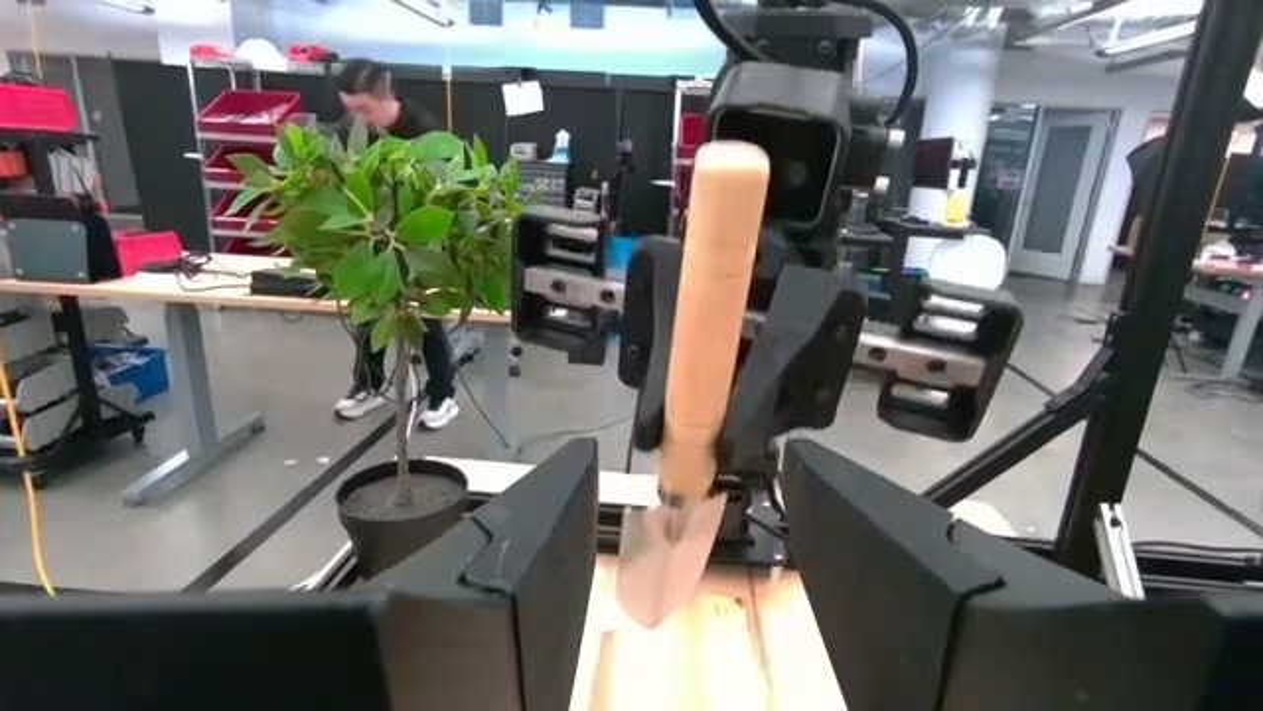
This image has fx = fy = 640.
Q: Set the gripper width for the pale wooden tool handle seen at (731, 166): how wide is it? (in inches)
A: roughly 0.6 in
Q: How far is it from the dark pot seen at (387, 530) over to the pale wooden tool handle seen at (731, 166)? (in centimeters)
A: I get 52.5 cm.
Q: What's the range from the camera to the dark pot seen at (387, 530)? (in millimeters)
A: Somewhere near 561 mm.
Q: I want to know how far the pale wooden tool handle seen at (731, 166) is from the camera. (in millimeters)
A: Depth: 134 mm.
